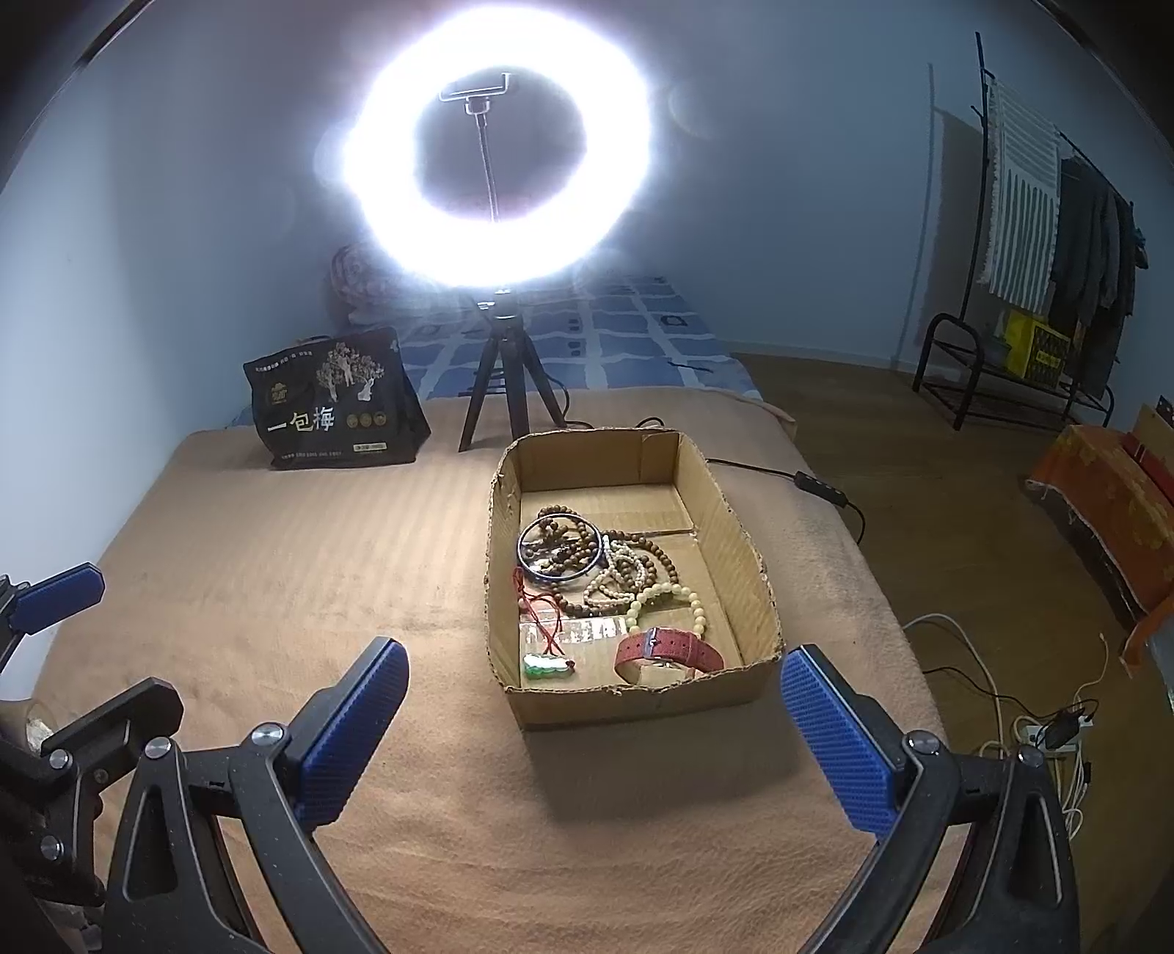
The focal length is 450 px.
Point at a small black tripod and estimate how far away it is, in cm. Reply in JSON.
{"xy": [511, 343], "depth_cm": 42.7}
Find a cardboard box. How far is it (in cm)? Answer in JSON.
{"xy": [650, 481], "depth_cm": 45.5}
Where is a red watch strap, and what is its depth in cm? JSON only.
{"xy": [662, 643], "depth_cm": 24.2}
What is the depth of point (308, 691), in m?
0.272
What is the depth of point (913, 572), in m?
0.779
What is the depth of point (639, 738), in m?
0.259
